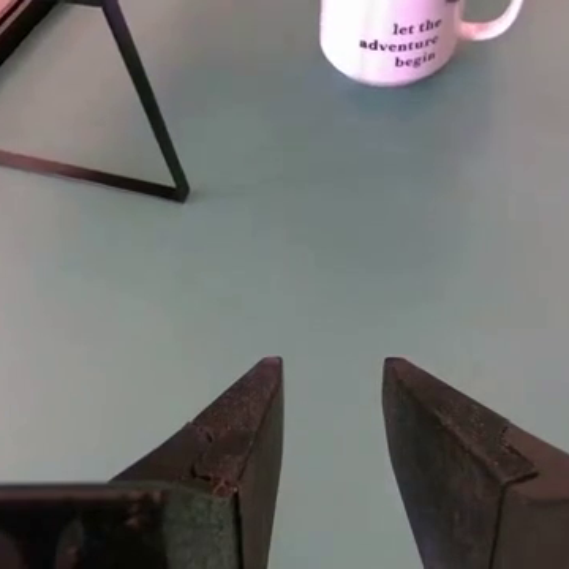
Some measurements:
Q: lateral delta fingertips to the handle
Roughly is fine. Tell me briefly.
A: Around 118 millimeters to the right.
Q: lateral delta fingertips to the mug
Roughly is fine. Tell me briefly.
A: Around 54 millimeters to the right.
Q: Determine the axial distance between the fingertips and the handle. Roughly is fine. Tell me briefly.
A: 295 millimeters in the pointing direction.
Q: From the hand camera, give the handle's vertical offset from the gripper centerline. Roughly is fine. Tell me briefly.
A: You need 104 millimeters up.
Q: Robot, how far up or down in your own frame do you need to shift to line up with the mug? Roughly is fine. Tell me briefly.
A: About 95 millimeters up.
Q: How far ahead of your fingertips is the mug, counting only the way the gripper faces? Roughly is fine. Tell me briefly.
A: Roughly 261 millimeters ahead of the tips.
